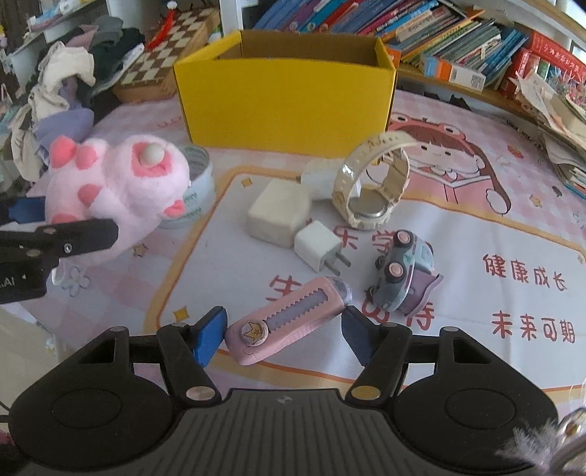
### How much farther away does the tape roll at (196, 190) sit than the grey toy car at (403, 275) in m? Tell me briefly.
My estimate is 0.062m.

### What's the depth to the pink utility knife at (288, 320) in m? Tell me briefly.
The camera is 0.132m from the pink utility knife at (288, 320).

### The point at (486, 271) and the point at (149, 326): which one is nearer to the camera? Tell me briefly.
It looks like the point at (149, 326) is nearer.

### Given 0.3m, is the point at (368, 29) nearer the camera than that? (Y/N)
N

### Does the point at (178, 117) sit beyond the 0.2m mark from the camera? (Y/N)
Y

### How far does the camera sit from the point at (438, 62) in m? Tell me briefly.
Around 0.427m.

